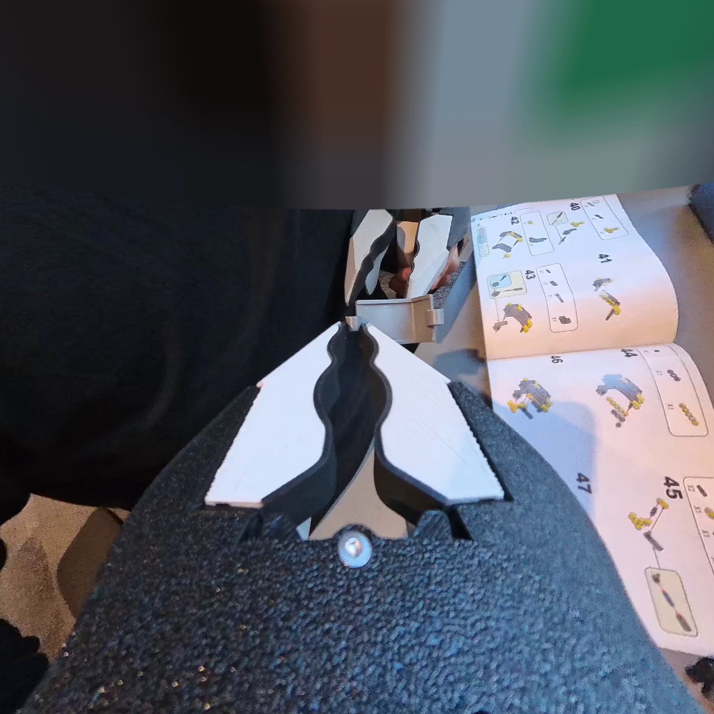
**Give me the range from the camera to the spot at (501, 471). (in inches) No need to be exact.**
I'd estimate 3 in.

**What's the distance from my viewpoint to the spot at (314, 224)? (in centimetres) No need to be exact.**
I'd say 27 cm.

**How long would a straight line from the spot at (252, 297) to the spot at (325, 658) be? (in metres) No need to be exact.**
About 0.23 m apart.

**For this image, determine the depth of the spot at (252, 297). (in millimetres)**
Looks like 235 mm.

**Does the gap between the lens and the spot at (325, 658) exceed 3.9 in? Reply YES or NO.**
NO

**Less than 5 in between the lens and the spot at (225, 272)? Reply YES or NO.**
NO

